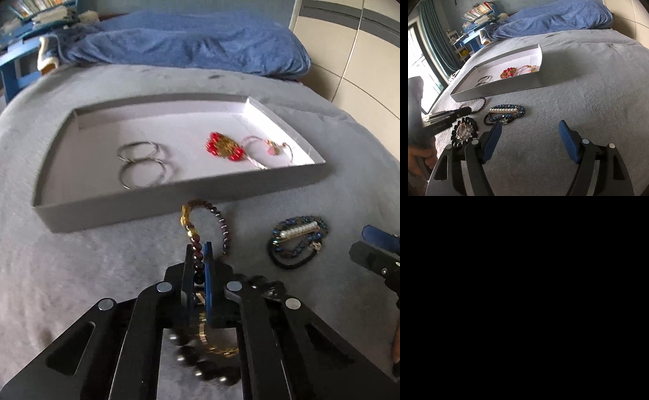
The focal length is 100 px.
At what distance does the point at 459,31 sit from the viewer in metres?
1.36

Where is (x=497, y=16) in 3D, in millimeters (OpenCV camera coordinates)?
(-512, -1340, 1139)

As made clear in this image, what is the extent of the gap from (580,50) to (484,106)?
33.8 centimetres

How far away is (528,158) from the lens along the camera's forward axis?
0.10 m

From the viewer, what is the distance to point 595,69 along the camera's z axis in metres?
0.18

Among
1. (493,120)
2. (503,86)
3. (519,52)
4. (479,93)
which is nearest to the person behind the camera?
(493,120)

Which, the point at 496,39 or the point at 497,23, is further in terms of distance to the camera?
the point at 497,23

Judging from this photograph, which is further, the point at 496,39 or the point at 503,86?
the point at 496,39

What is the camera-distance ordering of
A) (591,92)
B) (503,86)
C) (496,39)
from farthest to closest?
(496,39) → (503,86) → (591,92)

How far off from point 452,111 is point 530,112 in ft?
0.53

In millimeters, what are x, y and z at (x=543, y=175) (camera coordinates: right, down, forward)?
(16, 88, 85)

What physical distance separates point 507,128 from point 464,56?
2292 mm

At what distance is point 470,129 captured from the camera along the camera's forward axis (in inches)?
6.55

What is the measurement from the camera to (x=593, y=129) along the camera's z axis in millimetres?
103

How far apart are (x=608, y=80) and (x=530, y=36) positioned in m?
0.78

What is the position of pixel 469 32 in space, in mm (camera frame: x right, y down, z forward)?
(-949, -1050, 1093)

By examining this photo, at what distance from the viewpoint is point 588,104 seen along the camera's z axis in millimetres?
131

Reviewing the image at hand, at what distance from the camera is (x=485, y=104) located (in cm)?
20.8

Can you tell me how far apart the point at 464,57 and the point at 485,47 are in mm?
1474

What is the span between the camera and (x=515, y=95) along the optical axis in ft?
0.65

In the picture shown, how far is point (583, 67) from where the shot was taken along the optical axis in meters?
0.20

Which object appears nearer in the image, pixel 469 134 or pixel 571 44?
pixel 469 134

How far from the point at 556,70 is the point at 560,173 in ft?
0.69
